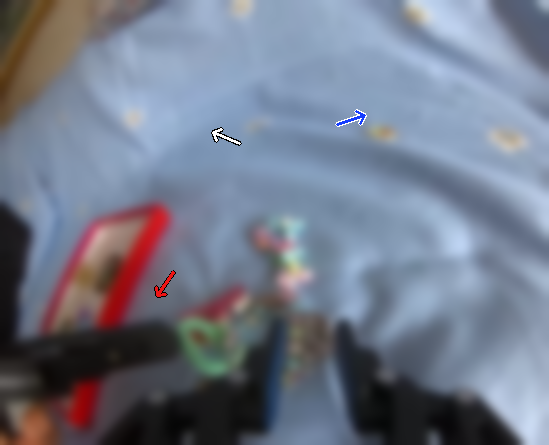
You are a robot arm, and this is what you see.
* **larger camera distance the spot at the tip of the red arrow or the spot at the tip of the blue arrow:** the spot at the tip of the blue arrow
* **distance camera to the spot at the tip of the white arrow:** 45.1 cm
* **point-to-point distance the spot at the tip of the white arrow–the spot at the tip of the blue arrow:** 26.9 cm
